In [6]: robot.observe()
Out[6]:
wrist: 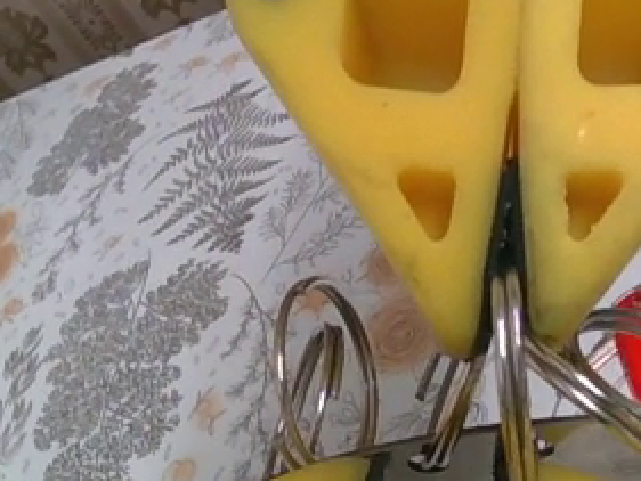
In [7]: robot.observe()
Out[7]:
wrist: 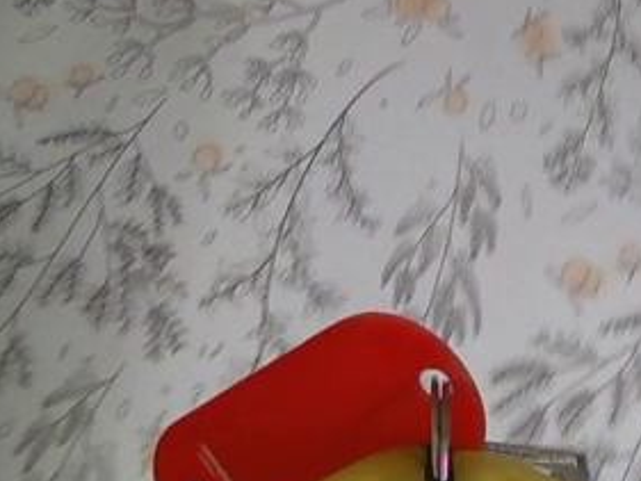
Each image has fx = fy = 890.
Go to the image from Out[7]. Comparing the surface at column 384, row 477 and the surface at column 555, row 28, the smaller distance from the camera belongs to the surface at column 384, row 477.
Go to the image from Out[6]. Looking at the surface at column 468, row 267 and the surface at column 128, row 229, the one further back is the surface at column 128, row 229.
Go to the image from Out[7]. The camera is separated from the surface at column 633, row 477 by 0.283 metres.
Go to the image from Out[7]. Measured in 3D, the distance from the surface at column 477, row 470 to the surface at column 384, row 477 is 0.009 metres.
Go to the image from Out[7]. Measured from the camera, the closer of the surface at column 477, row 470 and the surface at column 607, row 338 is the surface at column 477, row 470.
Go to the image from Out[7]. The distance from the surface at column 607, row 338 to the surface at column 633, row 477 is 0.045 metres.
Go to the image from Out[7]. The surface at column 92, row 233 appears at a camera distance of 0.310 metres.
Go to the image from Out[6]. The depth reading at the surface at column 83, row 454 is 0.411 metres.
